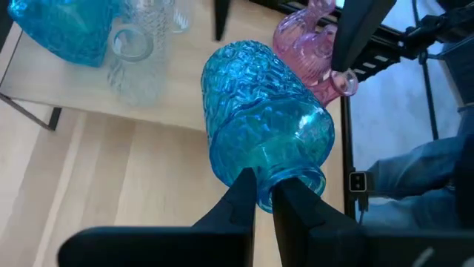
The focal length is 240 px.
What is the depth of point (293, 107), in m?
0.120
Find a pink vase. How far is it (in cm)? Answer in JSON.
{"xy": [339, 85], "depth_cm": 25.6}
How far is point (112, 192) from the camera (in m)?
0.406
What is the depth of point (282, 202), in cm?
7.8
